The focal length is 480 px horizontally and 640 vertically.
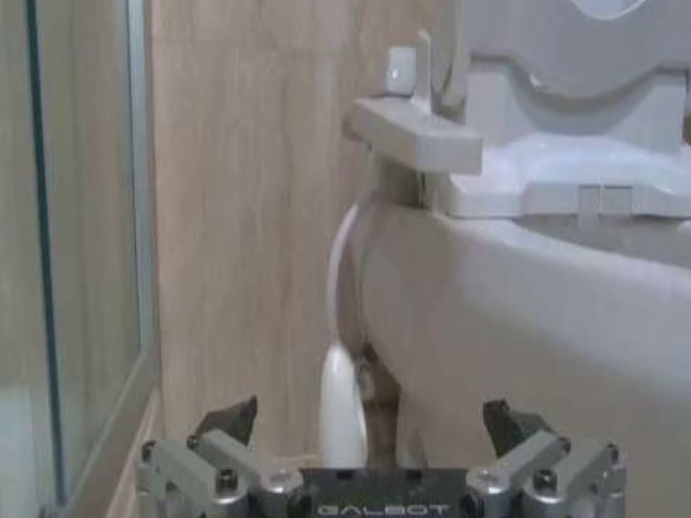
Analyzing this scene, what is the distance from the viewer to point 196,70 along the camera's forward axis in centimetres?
81.9

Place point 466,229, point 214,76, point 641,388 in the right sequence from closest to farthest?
point 641,388 → point 466,229 → point 214,76

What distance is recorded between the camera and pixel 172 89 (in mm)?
813

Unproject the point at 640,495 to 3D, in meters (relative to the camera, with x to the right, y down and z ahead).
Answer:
(0.224, 0.135, 0.353)

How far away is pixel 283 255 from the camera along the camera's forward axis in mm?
899

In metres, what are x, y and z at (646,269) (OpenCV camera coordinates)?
(0.225, 0.006, 0.348)

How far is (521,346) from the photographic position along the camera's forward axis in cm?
42.1

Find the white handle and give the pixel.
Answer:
(341,410)

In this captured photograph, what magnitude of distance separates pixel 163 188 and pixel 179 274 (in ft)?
0.389

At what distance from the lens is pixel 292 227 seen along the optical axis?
2.939ft

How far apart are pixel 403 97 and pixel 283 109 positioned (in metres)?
0.247

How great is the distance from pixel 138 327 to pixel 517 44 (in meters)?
0.676

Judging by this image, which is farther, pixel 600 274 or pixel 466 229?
pixel 466 229

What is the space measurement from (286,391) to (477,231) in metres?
0.562

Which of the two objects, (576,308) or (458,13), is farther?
(458,13)

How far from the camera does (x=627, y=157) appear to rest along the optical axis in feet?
2.060

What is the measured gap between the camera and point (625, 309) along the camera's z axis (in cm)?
34.5

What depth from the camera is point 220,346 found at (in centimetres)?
89.5
